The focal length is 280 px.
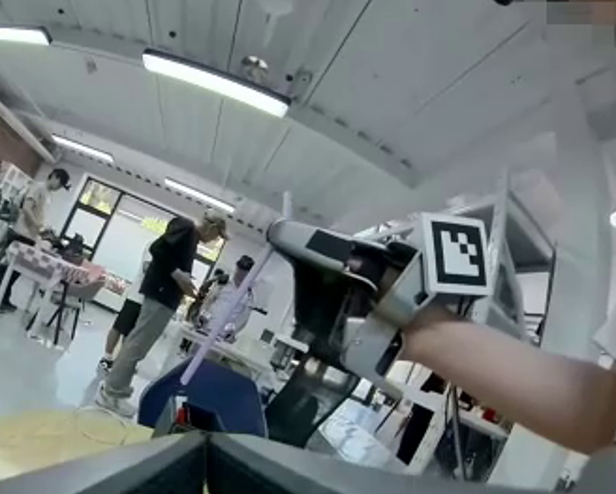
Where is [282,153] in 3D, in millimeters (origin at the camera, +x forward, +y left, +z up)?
(3472, 266, 1136)

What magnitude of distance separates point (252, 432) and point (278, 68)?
8.504ft

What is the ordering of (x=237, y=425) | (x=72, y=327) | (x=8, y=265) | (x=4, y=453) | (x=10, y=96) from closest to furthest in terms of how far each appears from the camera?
(x=4, y=453)
(x=237, y=425)
(x=8, y=265)
(x=72, y=327)
(x=10, y=96)

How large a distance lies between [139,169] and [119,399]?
393.7cm

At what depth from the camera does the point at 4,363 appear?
1.146 m

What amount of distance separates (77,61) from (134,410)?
12.634 ft

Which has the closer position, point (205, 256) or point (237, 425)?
point (237, 425)

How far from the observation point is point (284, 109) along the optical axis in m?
2.211

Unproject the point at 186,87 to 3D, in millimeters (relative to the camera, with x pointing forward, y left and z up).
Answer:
(2684, 1145, 1743)

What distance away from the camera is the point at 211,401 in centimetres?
85.3

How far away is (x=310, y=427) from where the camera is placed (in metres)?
1.272

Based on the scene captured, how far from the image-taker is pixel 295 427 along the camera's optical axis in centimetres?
133.5

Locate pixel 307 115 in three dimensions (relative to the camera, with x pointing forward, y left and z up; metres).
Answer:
(2.613, -0.038, 1.195)

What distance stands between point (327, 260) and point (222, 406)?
87.0cm

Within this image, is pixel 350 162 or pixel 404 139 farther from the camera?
pixel 350 162

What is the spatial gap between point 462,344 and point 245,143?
3.623 m

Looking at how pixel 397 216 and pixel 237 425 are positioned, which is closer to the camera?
pixel 237 425

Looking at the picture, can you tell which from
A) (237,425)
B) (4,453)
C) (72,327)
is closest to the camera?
(4,453)

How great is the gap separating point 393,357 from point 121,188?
5229 millimetres

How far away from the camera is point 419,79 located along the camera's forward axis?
205.0cm

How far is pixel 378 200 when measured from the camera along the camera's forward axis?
146.61 inches

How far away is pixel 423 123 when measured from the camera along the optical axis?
7.940 feet

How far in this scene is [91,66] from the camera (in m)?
2.430
